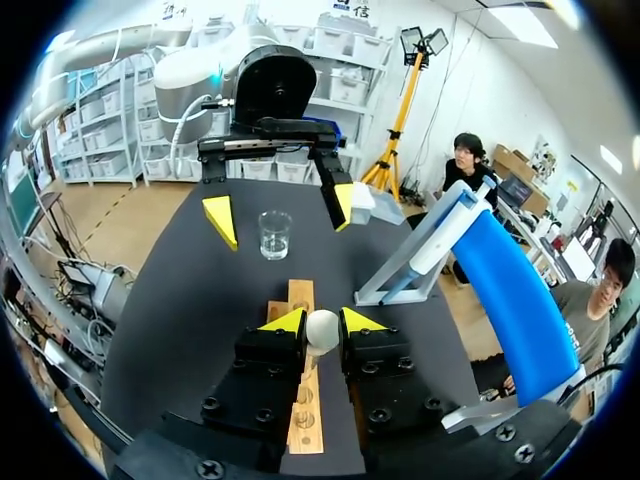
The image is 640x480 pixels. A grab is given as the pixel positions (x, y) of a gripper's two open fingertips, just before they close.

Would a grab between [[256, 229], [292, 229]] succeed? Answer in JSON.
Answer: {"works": true}

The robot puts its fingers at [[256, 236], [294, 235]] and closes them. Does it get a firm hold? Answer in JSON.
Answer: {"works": true}

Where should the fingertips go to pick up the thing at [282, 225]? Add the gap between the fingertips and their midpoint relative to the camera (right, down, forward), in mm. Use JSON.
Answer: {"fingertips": [[254, 232], [295, 234]], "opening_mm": 84, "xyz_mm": [-99, -2, 418]}

